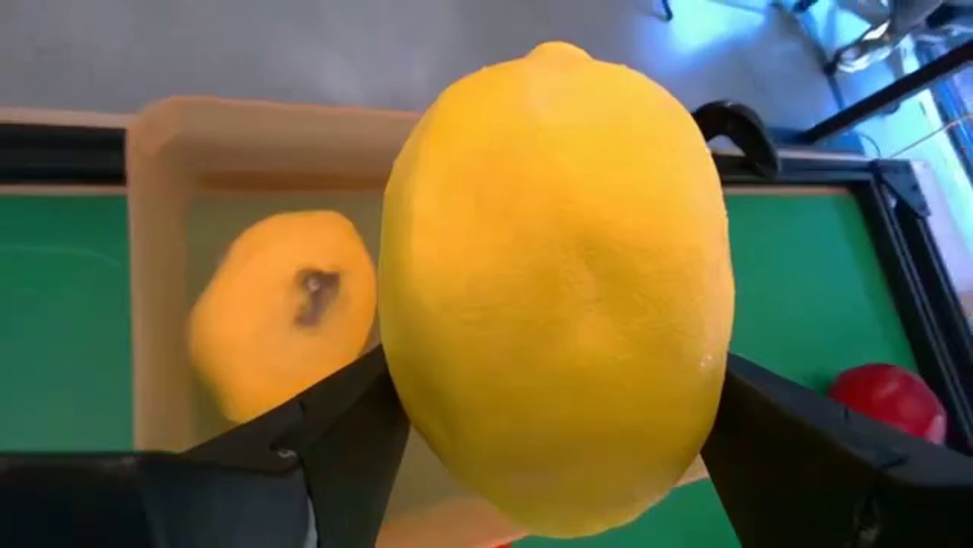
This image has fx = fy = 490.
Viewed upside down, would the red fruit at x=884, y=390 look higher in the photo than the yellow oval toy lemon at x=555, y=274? yes
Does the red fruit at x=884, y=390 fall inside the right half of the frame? yes
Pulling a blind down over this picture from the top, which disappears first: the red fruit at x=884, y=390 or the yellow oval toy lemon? the yellow oval toy lemon
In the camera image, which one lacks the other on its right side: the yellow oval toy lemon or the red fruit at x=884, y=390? the red fruit
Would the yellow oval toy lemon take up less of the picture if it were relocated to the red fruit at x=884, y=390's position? yes
